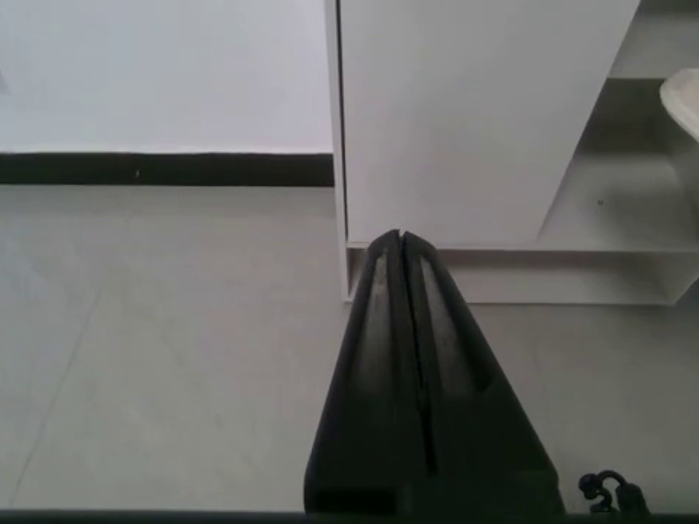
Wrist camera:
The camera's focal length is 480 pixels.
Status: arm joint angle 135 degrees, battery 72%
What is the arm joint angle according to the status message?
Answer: 135 degrees
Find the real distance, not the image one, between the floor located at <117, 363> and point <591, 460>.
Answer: Approx. 577 mm.
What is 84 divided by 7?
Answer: 12
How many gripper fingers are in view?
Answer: There are two gripper fingers.
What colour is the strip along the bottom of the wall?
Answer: Black
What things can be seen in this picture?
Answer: Floor, wall, baseboard, cabinet, gripper
